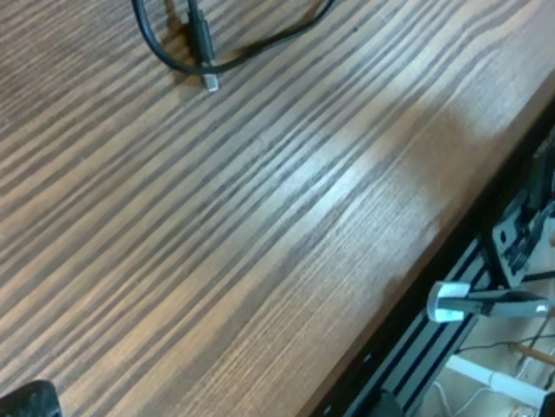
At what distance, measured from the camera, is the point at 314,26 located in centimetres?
27.8

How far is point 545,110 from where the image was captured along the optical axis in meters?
0.440

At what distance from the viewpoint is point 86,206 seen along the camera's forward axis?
0.731 feet

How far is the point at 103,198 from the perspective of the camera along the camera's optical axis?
22.6 centimetres

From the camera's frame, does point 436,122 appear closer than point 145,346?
No

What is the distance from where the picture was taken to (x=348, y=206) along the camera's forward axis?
0.315 metres

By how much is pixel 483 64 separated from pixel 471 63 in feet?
0.048

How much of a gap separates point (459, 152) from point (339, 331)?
0.151 meters

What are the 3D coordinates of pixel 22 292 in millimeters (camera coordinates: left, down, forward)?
(97, 32, 213)

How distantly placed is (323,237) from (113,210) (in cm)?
12.2

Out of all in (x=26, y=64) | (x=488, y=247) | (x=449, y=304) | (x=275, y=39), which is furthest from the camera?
(x=488, y=247)

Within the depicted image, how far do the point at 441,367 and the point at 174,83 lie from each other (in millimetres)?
264

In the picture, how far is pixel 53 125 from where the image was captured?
210mm

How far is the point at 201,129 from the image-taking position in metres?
0.248

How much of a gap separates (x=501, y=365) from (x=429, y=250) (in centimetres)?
172.0

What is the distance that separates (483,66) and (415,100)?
0.076 m

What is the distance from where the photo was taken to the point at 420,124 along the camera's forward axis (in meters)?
0.343

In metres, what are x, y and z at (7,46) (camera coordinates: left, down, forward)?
(0.094, -0.056, 0.196)

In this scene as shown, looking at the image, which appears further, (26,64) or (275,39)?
(275,39)

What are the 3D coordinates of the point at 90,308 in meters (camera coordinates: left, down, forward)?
(0.077, 0.041, 0.230)

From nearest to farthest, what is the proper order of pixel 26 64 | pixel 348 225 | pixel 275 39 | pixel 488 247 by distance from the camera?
pixel 26 64 < pixel 275 39 < pixel 348 225 < pixel 488 247

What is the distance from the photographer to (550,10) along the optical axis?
417 millimetres

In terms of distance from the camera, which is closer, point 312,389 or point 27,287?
point 27,287
